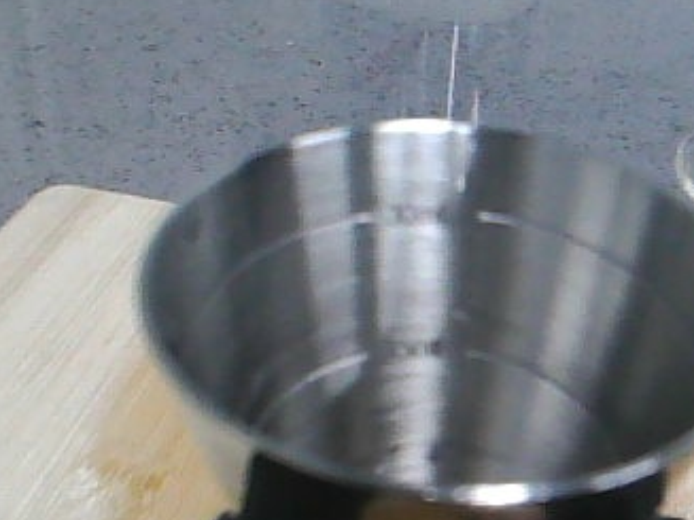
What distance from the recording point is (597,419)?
0.102 m

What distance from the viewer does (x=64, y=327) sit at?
0.255 metres

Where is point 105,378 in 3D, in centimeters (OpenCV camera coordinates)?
(-5.4, 2.7, 24.1)

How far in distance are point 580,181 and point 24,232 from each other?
21.7 cm

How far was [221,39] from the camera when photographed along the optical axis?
44.7 centimetres

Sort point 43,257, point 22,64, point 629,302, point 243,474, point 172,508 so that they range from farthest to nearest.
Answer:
point 22,64, point 43,257, point 172,508, point 629,302, point 243,474

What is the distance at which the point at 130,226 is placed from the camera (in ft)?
0.957

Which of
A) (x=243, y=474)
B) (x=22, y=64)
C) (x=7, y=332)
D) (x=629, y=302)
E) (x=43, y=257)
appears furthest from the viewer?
(x=22, y=64)

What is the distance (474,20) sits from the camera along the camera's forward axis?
482 millimetres

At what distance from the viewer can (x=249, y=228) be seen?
0.095 m

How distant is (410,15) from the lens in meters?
0.483

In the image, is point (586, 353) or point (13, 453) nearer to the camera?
point (586, 353)

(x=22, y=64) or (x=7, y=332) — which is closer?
(x=7, y=332)

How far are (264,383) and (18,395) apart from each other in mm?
149

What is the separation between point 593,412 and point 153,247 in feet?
0.154

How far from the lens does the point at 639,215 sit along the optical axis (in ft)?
0.314

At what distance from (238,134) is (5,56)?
10.6cm

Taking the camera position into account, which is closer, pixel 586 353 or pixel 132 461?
pixel 586 353

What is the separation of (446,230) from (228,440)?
3.9 cm

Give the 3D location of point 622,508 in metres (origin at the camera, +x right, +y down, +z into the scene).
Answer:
(0.019, 0.017, 0.071)

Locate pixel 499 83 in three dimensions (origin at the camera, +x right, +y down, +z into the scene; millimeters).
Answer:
(63, -72, 427)

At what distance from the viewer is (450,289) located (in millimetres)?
103

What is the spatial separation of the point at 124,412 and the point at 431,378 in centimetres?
13.8
